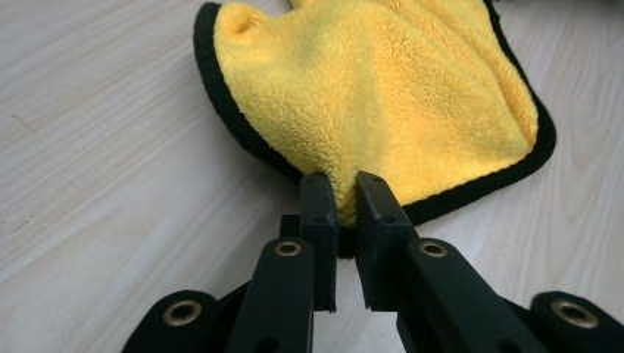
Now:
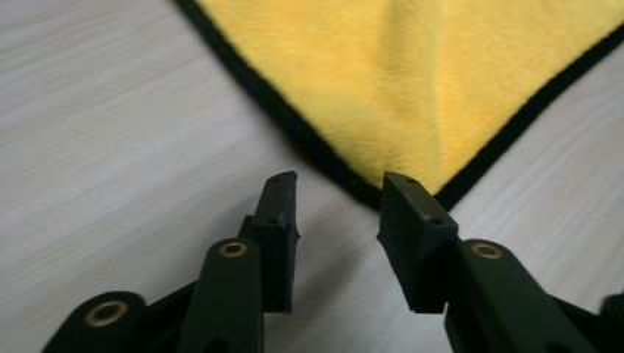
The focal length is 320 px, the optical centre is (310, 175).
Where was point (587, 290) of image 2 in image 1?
out of view
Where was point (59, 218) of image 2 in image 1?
out of view
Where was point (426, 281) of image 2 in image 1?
on the gripper
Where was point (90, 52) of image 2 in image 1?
out of view
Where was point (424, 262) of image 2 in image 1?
on the gripper
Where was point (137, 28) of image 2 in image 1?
out of view
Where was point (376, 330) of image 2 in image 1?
out of view
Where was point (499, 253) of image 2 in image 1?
on the gripper
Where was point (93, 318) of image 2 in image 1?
on the gripper
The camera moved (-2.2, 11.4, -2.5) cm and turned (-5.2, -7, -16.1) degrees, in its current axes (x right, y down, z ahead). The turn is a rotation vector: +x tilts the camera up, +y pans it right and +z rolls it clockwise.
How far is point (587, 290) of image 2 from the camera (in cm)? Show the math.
Match in image 1: out of view, so can't triangulate
Depth ≈ 12.8 cm
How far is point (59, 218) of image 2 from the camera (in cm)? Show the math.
Match in image 1: out of view, so can't triangulate
Depth ≈ 11.1 cm
